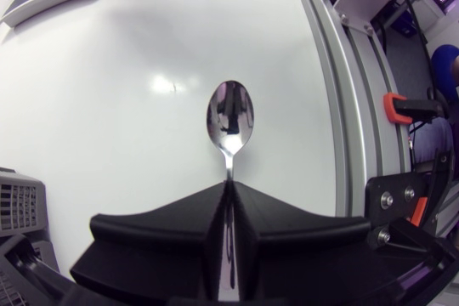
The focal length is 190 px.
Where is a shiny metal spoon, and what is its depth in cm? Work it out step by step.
Position in the image: (231, 106)
Edge pixels: (208, 130), (252, 130)
Size in the image = 252 − 208 = 44 px
Physical size ≈ 2.6 cm
Depth = focal length × physical size / size in the image = 190 × 2.6 / 44 = 11.2 cm
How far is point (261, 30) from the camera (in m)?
0.183
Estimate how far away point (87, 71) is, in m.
0.152
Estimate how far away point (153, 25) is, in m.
0.171
